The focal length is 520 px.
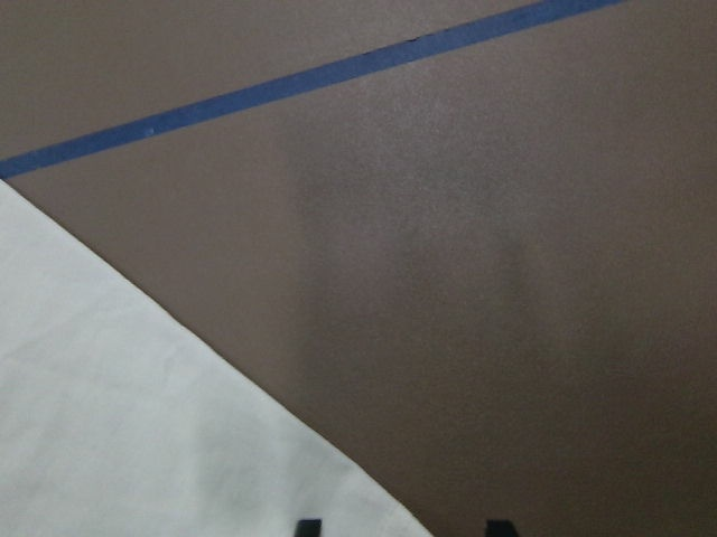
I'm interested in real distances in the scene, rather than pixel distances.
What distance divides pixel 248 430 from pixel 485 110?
0.485 feet

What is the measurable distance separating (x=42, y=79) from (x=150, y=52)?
5.8 cm

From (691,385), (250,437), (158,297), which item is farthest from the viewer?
(158,297)

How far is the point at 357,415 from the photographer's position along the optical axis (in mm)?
180

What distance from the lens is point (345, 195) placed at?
0.658ft

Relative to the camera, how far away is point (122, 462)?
191 millimetres

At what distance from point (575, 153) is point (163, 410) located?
0.584ft

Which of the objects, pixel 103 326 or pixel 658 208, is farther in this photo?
pixel 103 326

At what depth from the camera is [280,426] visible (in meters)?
0.183

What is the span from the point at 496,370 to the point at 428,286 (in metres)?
0.037

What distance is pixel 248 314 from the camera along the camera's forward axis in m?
0.197

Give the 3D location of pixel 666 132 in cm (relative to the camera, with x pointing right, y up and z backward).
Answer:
(10.8, 4.7, -18.2)

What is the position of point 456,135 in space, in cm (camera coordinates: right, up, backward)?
(3.7, 5.0, -19.7)

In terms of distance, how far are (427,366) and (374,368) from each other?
0.061ft

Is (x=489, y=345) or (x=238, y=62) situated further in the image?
(x=238, y=62)

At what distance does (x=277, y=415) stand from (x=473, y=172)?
0.373 feet

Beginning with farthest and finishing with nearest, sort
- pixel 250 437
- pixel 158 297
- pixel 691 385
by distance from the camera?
1. pixel 158 297
2. pixel 250 437
3. pixel 691 385

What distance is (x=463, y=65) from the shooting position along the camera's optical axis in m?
0.203

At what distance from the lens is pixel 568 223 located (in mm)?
181

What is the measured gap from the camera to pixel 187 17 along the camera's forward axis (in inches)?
9.34

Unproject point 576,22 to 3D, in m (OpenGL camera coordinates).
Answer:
(0.083, 0.094, -0.198)

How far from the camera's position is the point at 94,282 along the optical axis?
213 mm

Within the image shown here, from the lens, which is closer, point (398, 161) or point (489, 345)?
point (489, 345)
